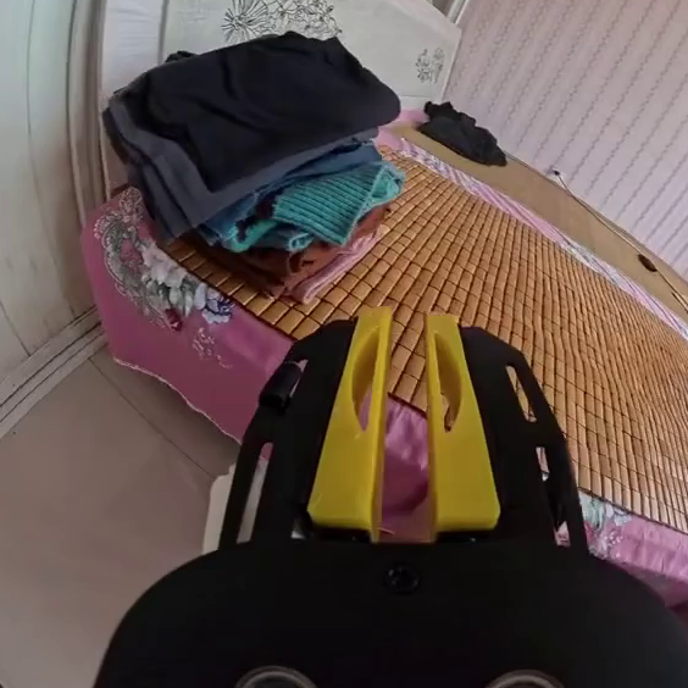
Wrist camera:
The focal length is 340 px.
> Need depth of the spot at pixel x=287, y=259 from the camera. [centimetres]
about 46.2 centimeters
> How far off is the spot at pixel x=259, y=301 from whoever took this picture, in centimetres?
about 54.8 centimeters
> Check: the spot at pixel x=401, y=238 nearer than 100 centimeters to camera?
yes
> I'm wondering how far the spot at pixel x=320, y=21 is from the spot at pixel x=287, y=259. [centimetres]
about 90.5 centimeters
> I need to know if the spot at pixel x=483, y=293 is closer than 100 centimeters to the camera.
yes
